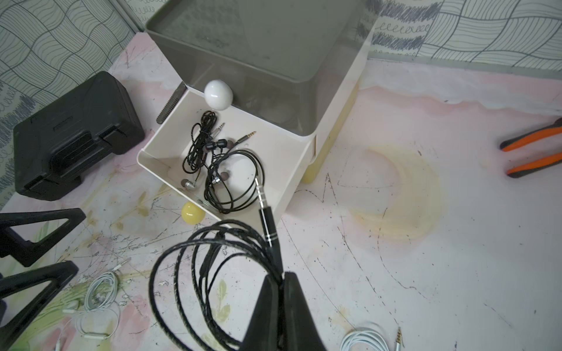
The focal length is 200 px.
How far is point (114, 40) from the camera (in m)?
0.59
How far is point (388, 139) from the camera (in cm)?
34.9
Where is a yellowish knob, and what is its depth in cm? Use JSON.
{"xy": [192, 213], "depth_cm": 23.7}
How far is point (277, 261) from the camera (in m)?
0.10
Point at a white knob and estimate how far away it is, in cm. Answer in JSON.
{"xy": [217, 89], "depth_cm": 19.4}
